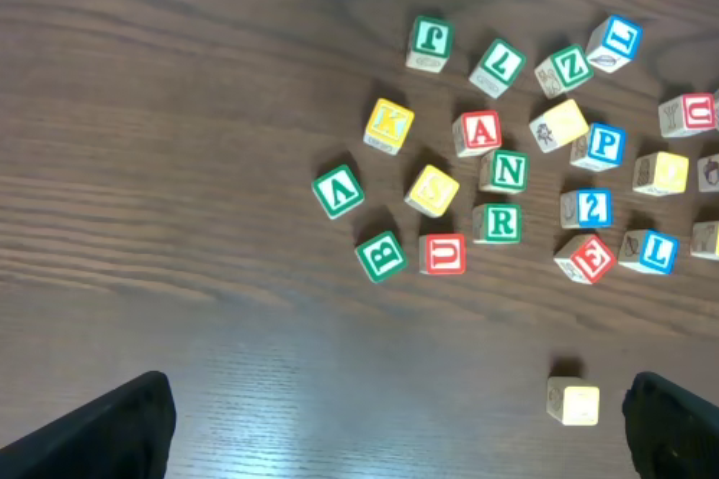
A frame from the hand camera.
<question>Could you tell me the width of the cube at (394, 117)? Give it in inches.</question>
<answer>1.2</answer>
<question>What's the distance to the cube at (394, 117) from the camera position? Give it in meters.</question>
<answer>0.359</answer>
